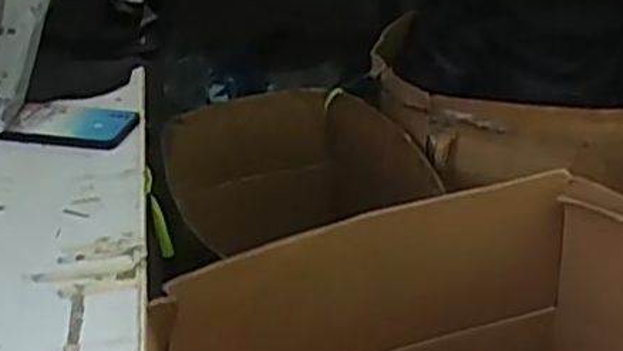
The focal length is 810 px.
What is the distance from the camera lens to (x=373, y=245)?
1.06 metres

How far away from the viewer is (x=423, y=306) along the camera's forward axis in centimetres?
115.0

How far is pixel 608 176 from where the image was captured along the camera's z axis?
1329 millimetres

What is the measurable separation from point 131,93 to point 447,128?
593 millimetres

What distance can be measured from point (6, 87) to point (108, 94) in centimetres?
14.1

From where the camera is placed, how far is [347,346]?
1129mm

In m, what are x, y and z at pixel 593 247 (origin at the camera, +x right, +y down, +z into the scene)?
(0.398, 0.102, 1.186)

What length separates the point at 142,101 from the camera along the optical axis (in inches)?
37.77

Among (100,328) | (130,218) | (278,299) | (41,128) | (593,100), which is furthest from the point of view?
(593,100)

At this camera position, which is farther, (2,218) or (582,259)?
(582,259)

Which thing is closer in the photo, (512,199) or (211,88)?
(512,199)

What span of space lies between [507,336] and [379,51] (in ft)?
1.88

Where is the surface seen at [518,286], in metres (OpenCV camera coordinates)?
(0.295, 0.158, 1.196)

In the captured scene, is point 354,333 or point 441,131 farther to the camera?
point 441,131

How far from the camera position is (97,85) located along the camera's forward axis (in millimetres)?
1047

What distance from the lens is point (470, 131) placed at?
137.5cm

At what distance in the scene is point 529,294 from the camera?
1212 mm

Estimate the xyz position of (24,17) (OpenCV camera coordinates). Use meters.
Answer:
(-0.366, -0.201, 1.006)

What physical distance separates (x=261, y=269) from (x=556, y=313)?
1.643 feet

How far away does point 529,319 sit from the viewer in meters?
1.23

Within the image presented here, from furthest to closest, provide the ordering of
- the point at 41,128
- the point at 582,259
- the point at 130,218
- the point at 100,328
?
1. the point at 582,259
2. the point at 41,128
3. the point at 130,218
4. the point at 100,328

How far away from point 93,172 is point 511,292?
648mm

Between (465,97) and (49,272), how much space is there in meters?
0.87
